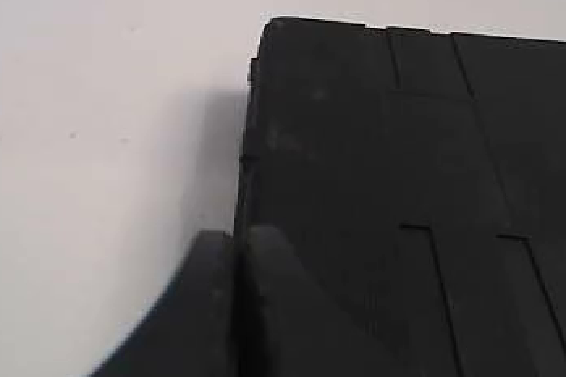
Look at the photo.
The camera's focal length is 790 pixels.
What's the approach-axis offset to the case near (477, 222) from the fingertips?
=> 18 cm.
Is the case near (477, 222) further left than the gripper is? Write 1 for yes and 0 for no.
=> 0
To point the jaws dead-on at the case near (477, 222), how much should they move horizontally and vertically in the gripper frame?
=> Right: 10 cm, then down: 8 cm.
